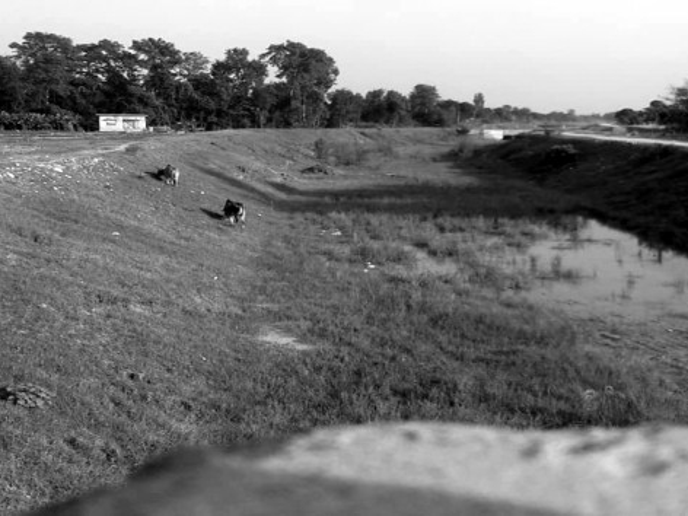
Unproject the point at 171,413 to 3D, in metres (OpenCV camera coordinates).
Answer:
(-1.54, 1.40, 7.60)

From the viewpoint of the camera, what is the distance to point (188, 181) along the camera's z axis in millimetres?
24635

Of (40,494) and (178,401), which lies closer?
(40,494)

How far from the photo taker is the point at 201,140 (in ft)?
126

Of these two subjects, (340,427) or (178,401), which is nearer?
(340,427)

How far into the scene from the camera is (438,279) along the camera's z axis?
15468mm

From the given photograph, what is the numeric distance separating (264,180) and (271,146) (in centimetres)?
1537

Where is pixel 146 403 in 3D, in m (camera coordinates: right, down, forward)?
(-1.77, 1.31, 7.67)

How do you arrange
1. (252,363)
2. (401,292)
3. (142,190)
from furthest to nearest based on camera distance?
(142,190), (401,292), (252,363)

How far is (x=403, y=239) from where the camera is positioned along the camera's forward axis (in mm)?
21441

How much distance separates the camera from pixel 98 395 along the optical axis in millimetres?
7485

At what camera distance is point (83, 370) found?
25.9ft

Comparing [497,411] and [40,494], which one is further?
[497,411]

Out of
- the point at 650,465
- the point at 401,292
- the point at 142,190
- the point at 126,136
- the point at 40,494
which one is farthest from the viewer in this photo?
the point at 126,136

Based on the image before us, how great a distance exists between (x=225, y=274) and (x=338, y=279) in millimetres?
2069

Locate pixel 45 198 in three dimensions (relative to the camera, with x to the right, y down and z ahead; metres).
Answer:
(-5.39, -1.08, 15.62)

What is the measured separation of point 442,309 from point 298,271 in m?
3.82

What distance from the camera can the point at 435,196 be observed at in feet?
109

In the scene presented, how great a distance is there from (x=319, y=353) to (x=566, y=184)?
33.4m

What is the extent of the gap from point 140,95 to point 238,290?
67094 mm

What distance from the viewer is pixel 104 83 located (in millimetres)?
80671

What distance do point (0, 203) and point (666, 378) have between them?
10.7 meters

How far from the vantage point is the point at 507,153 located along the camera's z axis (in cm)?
6140
